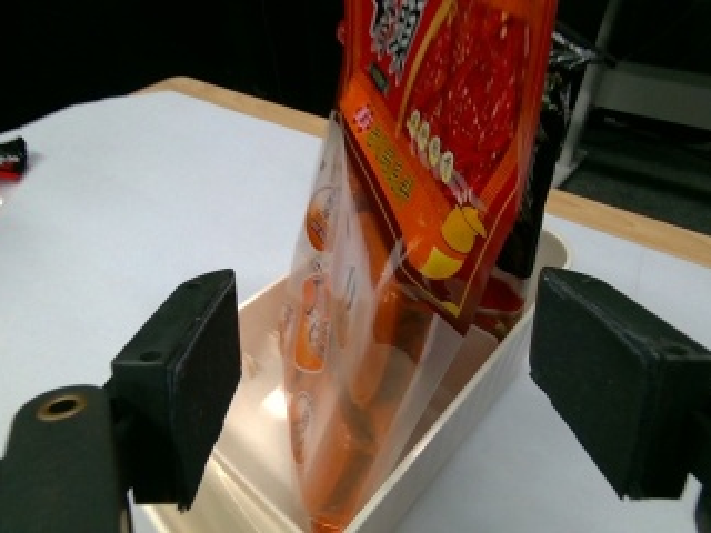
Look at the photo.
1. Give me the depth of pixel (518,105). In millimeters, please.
Roughly 116 millimeters
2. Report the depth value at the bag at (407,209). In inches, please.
Roughly 6.1 inches
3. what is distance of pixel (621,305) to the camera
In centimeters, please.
Roughly 8.2 centimeters
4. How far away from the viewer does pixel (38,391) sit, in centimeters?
Roughly 30.4 centimeters
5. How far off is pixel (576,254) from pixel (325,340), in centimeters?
Roughly 27.1 centimeters
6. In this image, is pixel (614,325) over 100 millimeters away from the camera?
No
